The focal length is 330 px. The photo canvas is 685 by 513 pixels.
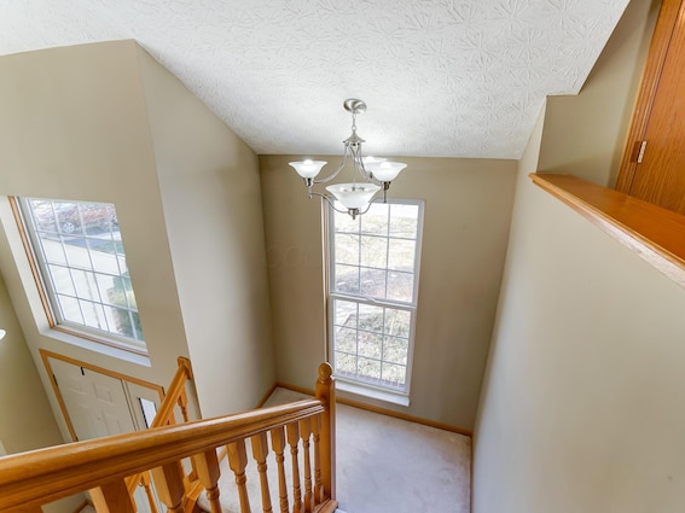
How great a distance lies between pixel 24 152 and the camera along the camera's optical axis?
218 cm

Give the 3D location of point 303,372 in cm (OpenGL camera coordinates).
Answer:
(-41, -123, -346)

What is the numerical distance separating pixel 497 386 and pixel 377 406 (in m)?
1.55

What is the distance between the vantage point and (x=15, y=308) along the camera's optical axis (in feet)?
9.02

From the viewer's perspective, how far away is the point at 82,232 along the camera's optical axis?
2.48m

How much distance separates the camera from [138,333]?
8.58 ft

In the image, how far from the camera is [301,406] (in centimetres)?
129

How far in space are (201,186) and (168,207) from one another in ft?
1.07

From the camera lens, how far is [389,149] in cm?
244

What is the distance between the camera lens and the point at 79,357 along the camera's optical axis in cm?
275

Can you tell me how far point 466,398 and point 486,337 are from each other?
65 cm

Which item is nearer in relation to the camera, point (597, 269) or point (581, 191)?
point (597, 269)

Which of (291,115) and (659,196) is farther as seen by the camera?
(291,115)

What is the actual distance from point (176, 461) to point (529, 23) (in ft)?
6.00

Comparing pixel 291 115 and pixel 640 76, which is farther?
pixel 291 115

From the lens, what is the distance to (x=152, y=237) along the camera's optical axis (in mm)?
2088

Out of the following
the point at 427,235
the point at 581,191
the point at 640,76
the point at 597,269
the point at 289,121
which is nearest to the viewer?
the point at 597,269

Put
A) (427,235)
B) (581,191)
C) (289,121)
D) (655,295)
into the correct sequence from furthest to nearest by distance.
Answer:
(427,235) > (289,121) > (581,191) > (655,295)

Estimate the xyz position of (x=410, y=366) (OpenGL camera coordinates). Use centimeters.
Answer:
(63, -103, -309)

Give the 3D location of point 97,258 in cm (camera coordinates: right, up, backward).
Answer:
(-191, -2, -253)

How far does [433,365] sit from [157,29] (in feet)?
9.95

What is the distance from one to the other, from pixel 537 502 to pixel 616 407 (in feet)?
2.05

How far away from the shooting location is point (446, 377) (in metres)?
2.94
